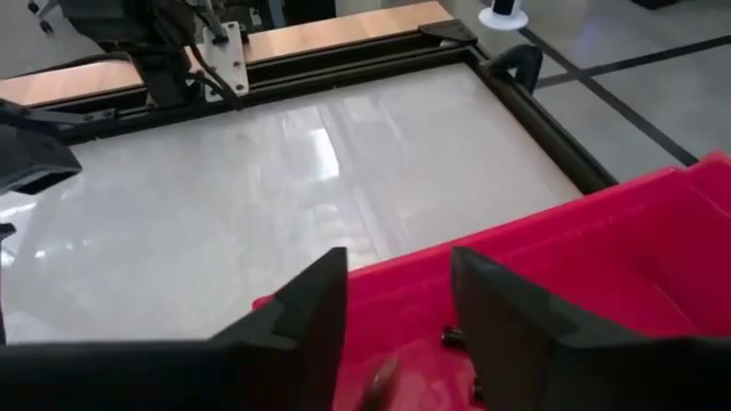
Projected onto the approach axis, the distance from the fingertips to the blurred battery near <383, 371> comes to 3.7 inches.
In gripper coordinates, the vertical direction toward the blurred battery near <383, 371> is down.
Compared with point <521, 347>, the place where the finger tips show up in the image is higher.
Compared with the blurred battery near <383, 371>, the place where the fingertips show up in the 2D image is higher.
